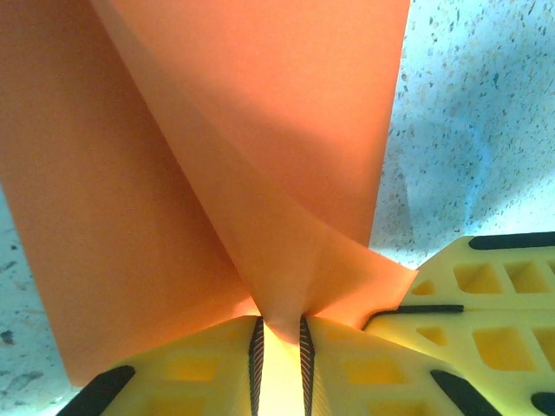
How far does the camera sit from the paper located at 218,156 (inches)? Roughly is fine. 3 inches.
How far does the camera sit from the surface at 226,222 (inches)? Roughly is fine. 3 inches.
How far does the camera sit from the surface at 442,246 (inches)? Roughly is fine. 6 inches.
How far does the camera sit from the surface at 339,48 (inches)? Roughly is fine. 3 inches.
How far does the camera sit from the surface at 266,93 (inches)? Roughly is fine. 3 inches.
